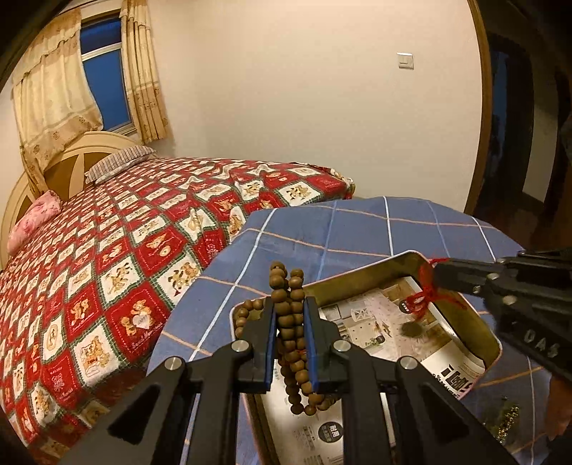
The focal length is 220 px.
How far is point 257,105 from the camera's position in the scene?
4.757 feet

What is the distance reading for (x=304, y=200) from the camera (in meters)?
0.427

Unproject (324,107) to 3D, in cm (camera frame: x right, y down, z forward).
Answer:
(23.2, -88.1, 117.7)

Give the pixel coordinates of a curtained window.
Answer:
[104,82]

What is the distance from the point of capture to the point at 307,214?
336mm

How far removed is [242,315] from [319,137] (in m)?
1.428

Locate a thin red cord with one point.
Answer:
(425,290)

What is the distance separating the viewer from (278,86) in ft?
4.099

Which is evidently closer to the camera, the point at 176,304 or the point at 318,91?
the point at 176,304

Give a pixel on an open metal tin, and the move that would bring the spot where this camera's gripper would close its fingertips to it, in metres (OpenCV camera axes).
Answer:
(400, 263), offset (0.121, -0.017, 0.083)

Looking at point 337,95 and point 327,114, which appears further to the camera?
point 327,114

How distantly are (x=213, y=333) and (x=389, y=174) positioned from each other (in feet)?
4.331

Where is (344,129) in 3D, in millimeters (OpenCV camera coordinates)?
(348, -725, 1198)

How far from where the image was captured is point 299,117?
1324 millimetres

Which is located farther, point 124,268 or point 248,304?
point 124,268

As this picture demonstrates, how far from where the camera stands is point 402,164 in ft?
3.618

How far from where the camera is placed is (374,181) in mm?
1283

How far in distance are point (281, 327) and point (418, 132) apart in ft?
4.199

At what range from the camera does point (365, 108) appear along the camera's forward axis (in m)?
1.037

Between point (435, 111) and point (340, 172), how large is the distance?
0.764 m
